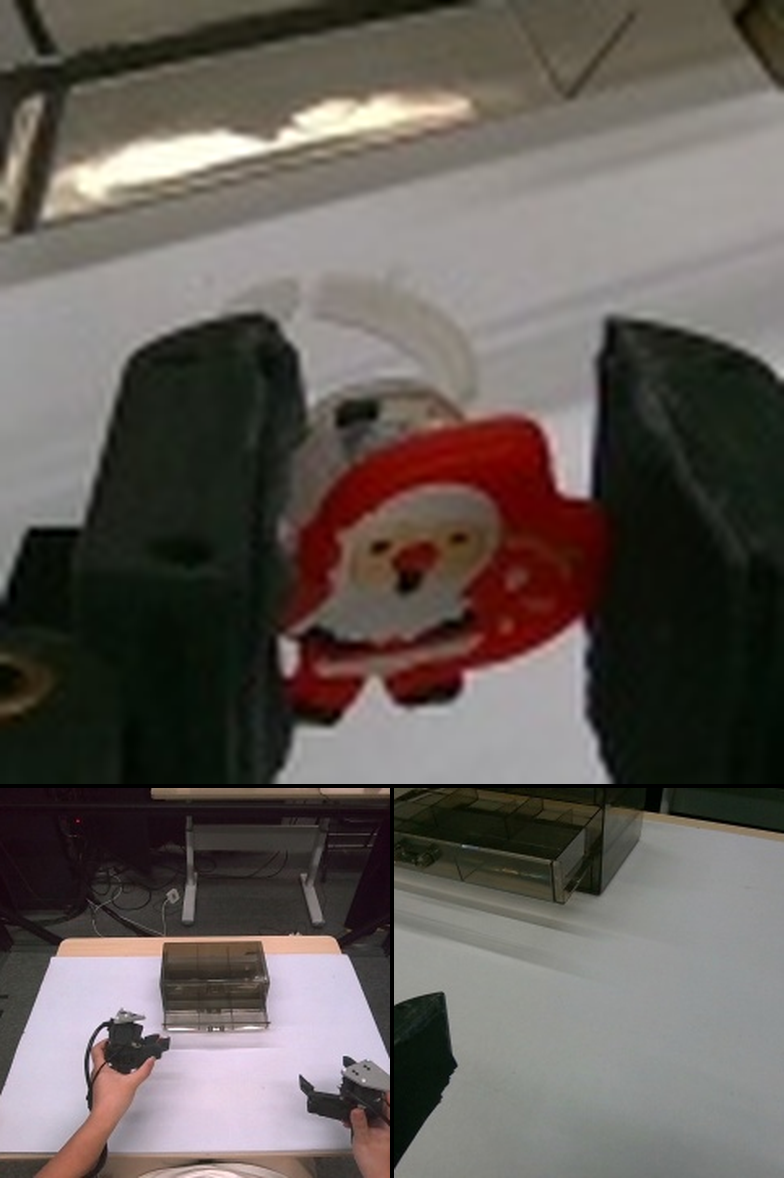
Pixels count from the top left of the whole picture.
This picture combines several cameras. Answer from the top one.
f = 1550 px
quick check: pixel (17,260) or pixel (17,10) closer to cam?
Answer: Pixel (17,10).
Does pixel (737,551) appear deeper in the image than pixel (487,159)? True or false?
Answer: False.
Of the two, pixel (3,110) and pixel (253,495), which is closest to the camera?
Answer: Pixel (253,495).
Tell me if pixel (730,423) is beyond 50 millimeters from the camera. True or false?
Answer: True.
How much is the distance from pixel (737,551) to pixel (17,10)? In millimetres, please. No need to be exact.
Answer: 88 millimeters.
